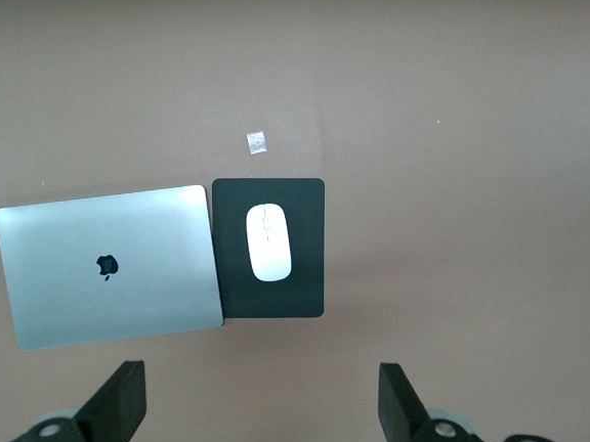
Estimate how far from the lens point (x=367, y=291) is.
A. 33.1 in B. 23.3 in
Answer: B
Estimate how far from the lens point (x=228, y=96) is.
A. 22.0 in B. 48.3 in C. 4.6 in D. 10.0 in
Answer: A
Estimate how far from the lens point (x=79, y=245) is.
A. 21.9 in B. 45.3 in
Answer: A
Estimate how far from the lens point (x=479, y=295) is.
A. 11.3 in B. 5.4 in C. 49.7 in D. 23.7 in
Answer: D
